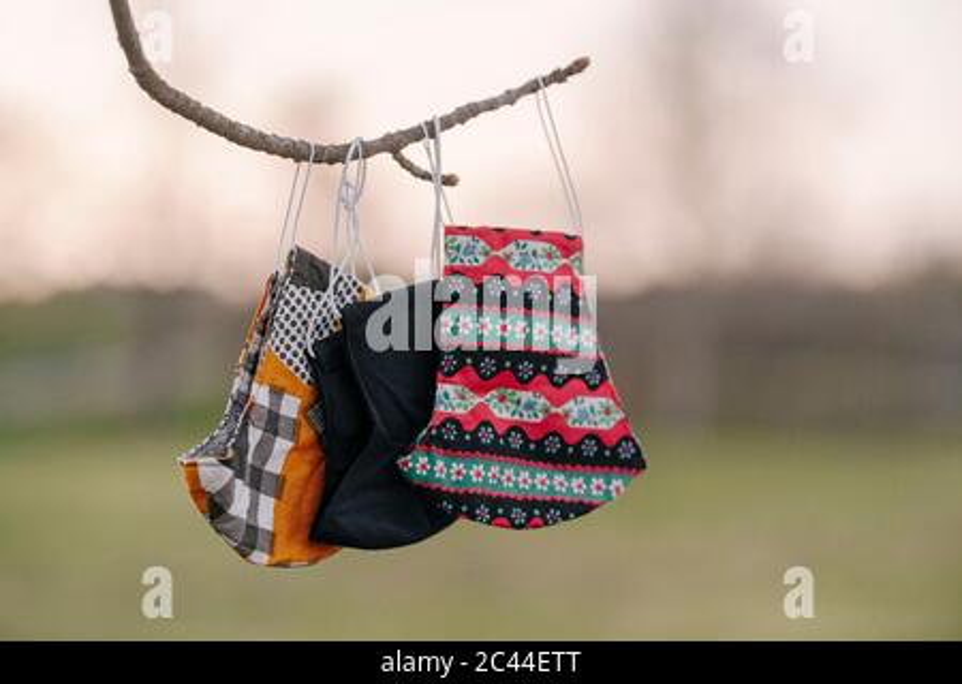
What's the distance from my viewpoint to the checkered face mask located at (272, 426) (cm)? Just the number. 78.5
What's the distance from my viewpoint to the face mask located at (522, 379) (cm)? Just the number. 79.4
What's the distance from my viewpoint to the black face mask located at (377, 422) (cm)? Just the number. 77.9
What's the distance from my viewpoint to pixel (251, 445) (cm)? Just the number. 78.0
What's the distance from my viewpoint to pixel (529, 291) (cm)? Just the number. 80.3
